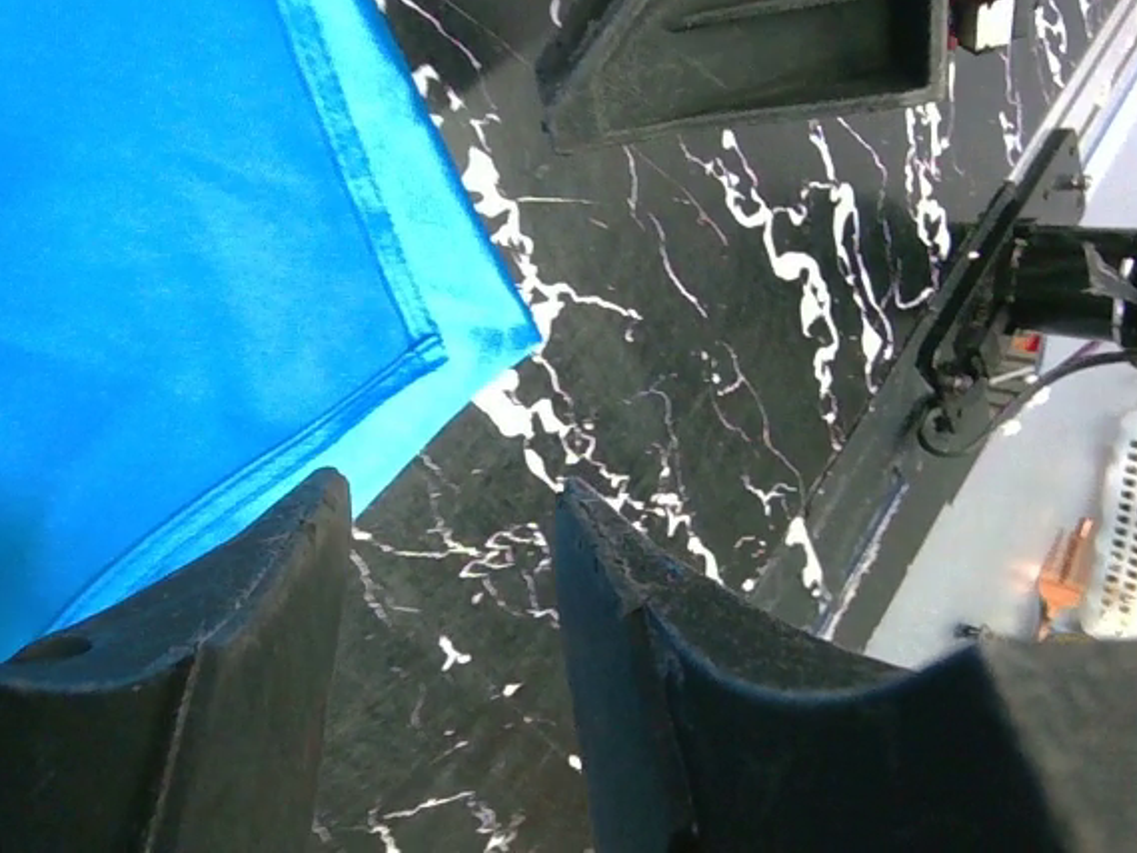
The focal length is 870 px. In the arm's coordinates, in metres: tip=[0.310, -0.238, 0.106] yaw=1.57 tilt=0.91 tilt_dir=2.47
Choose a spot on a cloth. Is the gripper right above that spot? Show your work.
Cloth: pixel (66, 272)
Going straight down, the gripper lands at: (226, 393)
Error right in the picture ≈ -0.035 m
Error up in the picture ≈ 0.032 m
Picture right, in the arm's axes = (cos(yaw), sin(yaw)) = (cos(1.57), sin(1.57)) = (0.001, 1.000)
Picture up, in the arm's axes = (-sin(yaw), cos(yaw)) = (-1.000, 0.001)
Move = error right × picture right + error up × picture up = -0.035 × (0.001, 1.000) + 0.032 × (-1.000, 0.001) = (-0.032, -0.035) m
Target = tip + move = (0.310, -0.238) + (-0.032, -0.035) = (0.278, -0.273) m
Length of the move = √((-0.032)² + (-0.035)²) = 0.047 m
Lined up (within 0.02 m)? 0.047 ≥ 0.02, so no
